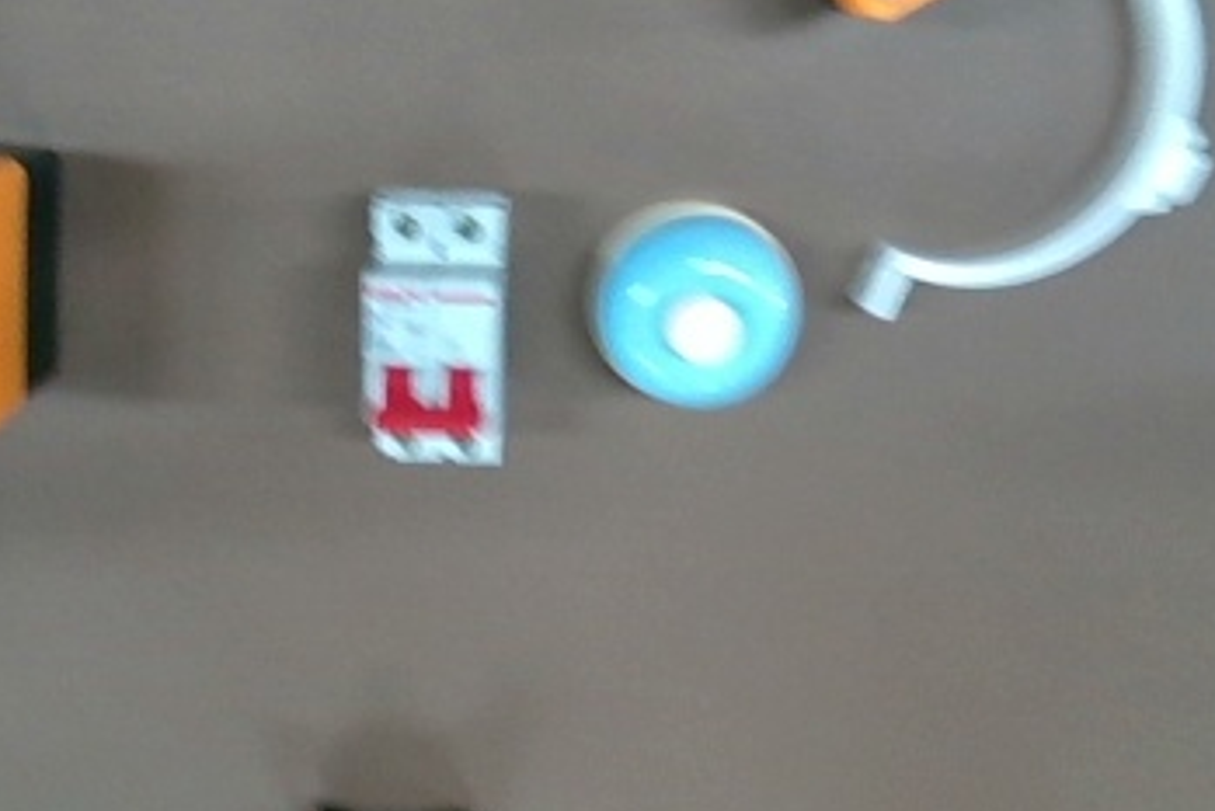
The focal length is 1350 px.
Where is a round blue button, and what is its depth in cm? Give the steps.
Position in the image: (694, 290)
Edges: (592, 279), (798, 331)
Apparent size = sqrt((798 - 592)**2 + (331 - 279)**2) = 212 px
Physical size ~ 6.4 cm
Distance from the camera = focal length * physical size / apparent size = 1350 * 6.4 / 212 = 40.8 cm
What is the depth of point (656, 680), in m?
0.473
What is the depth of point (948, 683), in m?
0.470
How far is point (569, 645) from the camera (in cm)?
47.0
